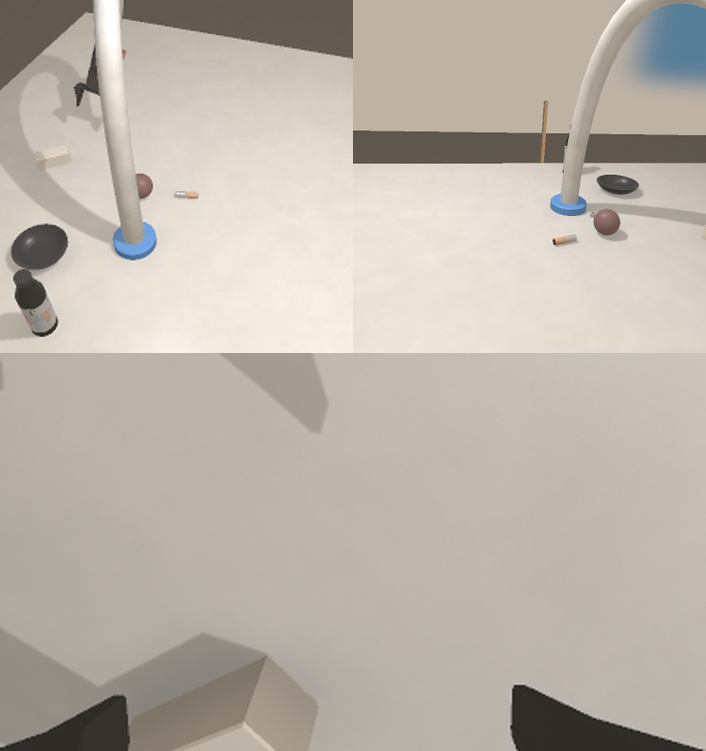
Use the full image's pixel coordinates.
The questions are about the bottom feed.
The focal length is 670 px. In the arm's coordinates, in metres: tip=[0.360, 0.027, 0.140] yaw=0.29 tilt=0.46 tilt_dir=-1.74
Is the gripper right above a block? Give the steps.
Block: at (218, 742)
Going straight down, the gripper lands at: (375, 491)
Gap right in the picture ≈ -0.049 m
Gap up in the picture ≈ -0.091 m
Picture right, in the arm's axes = (cos(yaw), sin(yaw)) = (cos(0.29), sin(0.29)) = (0.958, 0.286)
Picture up, in the arm's axes = (-sin(yaw), cos(yaw)) = (-0.286, 0.958)
Move = gap right · picture right + gap up · picture up = -0.049 · (0.958, 0.286) + (-0.091) · (-0.286, 0.958) = (-0.021, -0.101) m
New position = tip + move = (0.360, 0.027) + (-0.021, -0.101) = (0.339, -0.074) m
Length of the move = √((-0.021)² + (-0.101)²) = 0.103 m
Lined up (within 0.02 m)? 0.103 ≥ 0.02, so no
